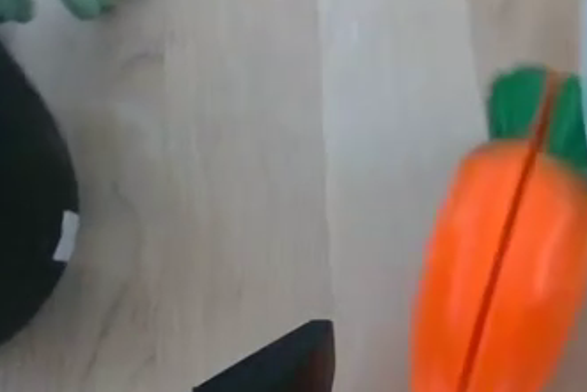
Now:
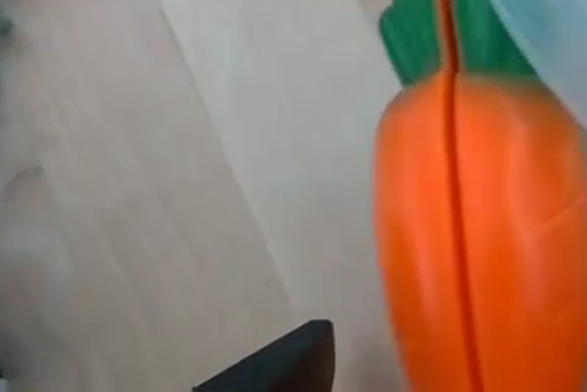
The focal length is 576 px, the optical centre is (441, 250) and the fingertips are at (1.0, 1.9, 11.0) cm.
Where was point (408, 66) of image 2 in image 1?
[504, 127]
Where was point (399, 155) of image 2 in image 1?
[471, 185]
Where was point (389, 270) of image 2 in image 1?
[429, 272]
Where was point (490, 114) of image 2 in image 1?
[550, 191]
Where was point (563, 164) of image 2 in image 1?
[586, 243]
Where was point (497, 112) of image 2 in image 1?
[555, 192]
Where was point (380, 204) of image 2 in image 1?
[442, 218]
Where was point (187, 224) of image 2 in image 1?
[269, 159]
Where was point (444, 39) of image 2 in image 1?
[538, 122]
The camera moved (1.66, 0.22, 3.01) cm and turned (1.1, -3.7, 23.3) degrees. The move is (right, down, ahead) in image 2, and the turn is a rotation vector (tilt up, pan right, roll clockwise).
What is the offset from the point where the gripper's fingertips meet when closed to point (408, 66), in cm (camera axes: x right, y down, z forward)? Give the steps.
Same point in image 1: (504, 127)
Lens distortion: small
With the camera's turn undone = (504, 127) rotated by (-1.1, 3.7, -23.3) degrees = (489, 115)
Shift in x = 489 - 408 = 81 px
Pixels from centre = 489 - 441 = 48 px
Depth = (focal length * move right - pixels from centre * move ahead) / shift = (576 * 1.66 - 48 * 3.01) / 81 = (956.16 - 144.48) / 81 = 811.68 / 81 = 10.0 cm
Right of the camera = (x - centre x) * depth / focal length = (408 - 441) * 10.0 / 576 = -0.6 cm
Down from the camera = (y - centre y) * depth / focal length = (66 - 250) * 10.0 / 576 = -3.2 cm
Offset = (right, down, depth) - fingertips = (-0.6, -3.2, 10.0) - (1.0, 1.9, 11.0) = (-1.6, -5.1, -1.0) cm
Would closing now pinch that exact spot? no
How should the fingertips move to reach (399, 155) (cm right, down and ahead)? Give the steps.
Same point in image 1: (471, 185)
Lens distortion: small
With the camera's turn undone = (471, 185) rotated by (-1.1, 3.7, -23.3) degrees = (481, 182)
Shift in x = 481 - 399 = 82 px
Pixels from centre = 481 - 441 = 40 px
Depth = (focal length * move right - pixels from centre * move ahead) / shift = (576 * 1.66 - 40 * 3.01) / 82 = (956.16 - 120.4) / 82 = 835.76 / 82 = 10.2 cm
Right of the camera = (x - centre x) * depth / focal length = (399 - 441) * 10.2 / 576 = -0.7 cm
Down from the camera = (y - centre y) * depth / focal length = (155 - 250) * 10.2 / 576 = -1.7 cm
Offset = (right, down, depth) - fingertips = (-0.7, -1.7, 10.2) - (1.0, 1.9, 11.0) = (-1.7, -3.6, -0.8) cm
Would closing now pinch that exact spot? no
